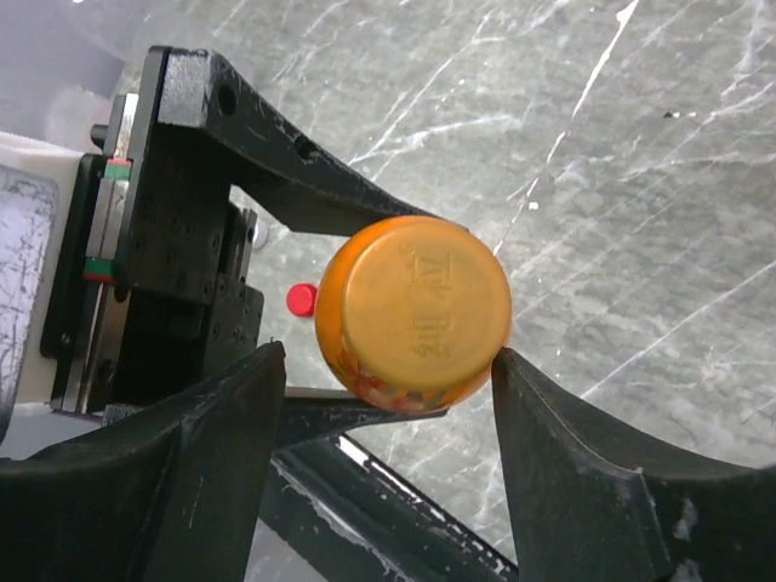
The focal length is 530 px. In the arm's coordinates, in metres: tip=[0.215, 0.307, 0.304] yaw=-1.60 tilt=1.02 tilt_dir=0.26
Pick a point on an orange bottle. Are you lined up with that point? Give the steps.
Orange bottle: pixel (412, 309)
Where the gripper would land if it went straight down: (385, 354)
Error right in the picture ≈ 0.016 m
Error up in the picture ≈ 0.011 m
Picture right, in the arm's axes = (cos(yaw), sin(yaw)) = (cos(-1.60), sin(-1.60)) = (-0.029, -1.000)
Picture up, in the arm's axes = (-sin(yaw), cos(yaw)) = (1.000, -0.029)
Move = error right * picture right + error up * picture up = 0.016 * (-0.029, -1.000) + 0.011 * (1.000, -0.029) = (0.011, -0.016) m
New position = tip + move = (0.215, 0.307) + (0.011, -0.016) = (0.226, 0.291) m
Length of the move = sqrt(0.011^2 + (-0.016)^2) = 0.019 m
Lined up (within 0.02 m)? 0.019 < 0.02, so yes
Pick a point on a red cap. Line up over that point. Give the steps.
Red cap: pixel (301, 296)
Where the gripper would land if it went straight down: (385, 354)
Error right in the picture ≈ -0.226 m
Error up in the picture ≈ 0.041 m
Picture right, in the arm's axes = (cos(yaw), sin(yaw)) = (cos(-1.60), sin(-1.60)) = (-0.029, -1.000)
Picture up, in the arm's axes = (-sin(yaw), cos(yaw)) = (1.000, -0.029)
Move = error right * picture right + error up * picture up = -0.226 * (-0.029, -1.000) + 0.041 * (1.000, -0.029) = (0.048, 0.225) m
New position = tip + move = (0.215, 0.307) + (0.048, 0.225) = (0.263, 0.532) m
Length of the move = sqrt(0.048^2 + 0.225^2) = 0.230 m
Lined up before moving (within 0.02 m)? 0.230 >= 0.02, so no
